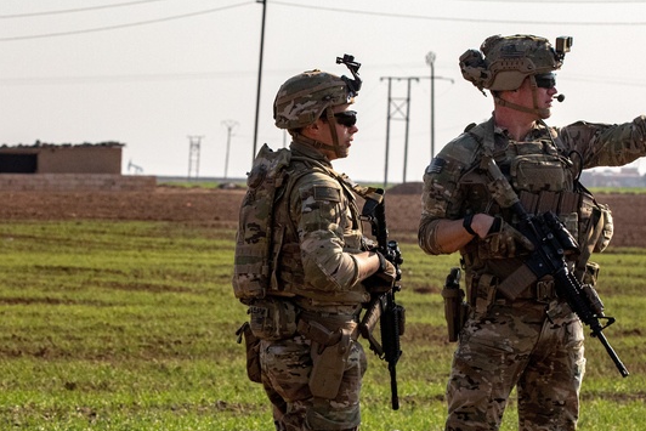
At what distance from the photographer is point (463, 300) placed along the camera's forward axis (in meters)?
6.43

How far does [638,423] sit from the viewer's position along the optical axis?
36.8 ft

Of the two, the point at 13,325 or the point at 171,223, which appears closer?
the point at 13,325

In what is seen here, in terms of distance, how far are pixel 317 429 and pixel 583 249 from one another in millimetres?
1569

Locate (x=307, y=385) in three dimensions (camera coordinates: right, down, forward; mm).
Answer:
(-65, 732, 5905)

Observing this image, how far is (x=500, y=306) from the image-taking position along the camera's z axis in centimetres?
630

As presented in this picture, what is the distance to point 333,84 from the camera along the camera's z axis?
19.7ft

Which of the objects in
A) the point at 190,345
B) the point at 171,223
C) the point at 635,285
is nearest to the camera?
the point at 190,345

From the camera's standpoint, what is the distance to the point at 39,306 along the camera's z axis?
1993 centimetres

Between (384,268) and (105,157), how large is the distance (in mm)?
71000

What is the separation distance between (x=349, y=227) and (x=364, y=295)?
34 centimetres

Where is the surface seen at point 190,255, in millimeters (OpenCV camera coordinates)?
(-3023, 912, 31276)

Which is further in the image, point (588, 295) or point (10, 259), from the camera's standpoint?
point (10, 259)

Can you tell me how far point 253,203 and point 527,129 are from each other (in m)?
1.41

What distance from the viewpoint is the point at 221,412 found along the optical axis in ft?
38.1

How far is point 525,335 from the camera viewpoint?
625 centimetres

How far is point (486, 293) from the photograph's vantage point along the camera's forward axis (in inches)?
249

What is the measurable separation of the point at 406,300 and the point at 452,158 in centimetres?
1502

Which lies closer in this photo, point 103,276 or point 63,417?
point 63,417

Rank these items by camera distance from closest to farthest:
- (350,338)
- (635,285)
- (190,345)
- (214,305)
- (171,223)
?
(350,338) → (190,345) → (214,305) → (635,285) → (171,223)

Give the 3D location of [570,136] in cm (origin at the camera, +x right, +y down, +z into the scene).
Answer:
(120, -38, 666)

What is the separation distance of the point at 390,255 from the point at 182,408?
19.5ft

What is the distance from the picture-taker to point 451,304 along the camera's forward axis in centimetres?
632
